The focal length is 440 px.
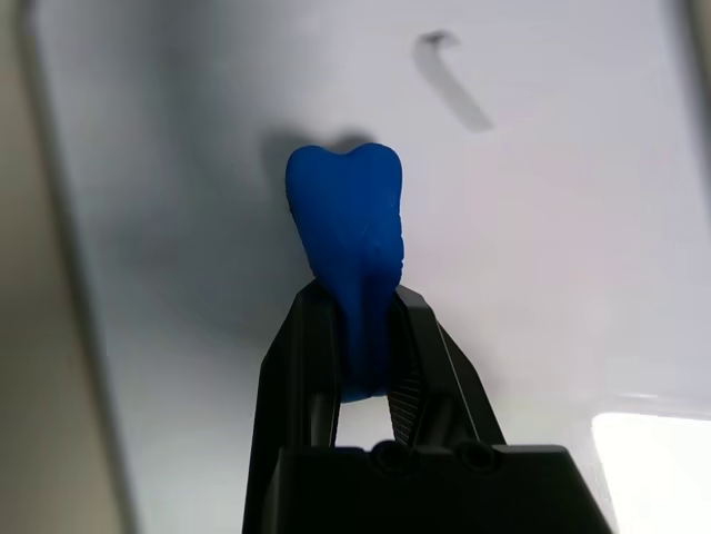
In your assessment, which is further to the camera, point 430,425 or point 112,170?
point 112,170

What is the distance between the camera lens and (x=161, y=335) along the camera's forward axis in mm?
163

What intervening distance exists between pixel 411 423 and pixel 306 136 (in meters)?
0.100

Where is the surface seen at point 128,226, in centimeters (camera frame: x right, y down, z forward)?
(-7.9, -1.4, 15.6)

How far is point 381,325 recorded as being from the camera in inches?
4.78

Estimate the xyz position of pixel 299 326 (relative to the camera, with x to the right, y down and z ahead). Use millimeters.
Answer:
(-12, 14, 102)

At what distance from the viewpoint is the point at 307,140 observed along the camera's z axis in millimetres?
151

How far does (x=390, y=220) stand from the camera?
12.4 cm

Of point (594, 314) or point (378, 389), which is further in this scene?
point (594, 314)

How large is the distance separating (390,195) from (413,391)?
56 millimetres

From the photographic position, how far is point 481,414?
84 mm

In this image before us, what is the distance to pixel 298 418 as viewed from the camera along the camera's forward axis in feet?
0.258

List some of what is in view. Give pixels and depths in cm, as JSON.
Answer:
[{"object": "blue eraser", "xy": [343, 228], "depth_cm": 12.0}]

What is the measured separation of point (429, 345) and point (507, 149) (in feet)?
0.284

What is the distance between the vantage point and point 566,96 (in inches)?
5.88

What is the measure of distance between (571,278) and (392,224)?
0.260ft

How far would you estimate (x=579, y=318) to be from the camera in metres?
0.162
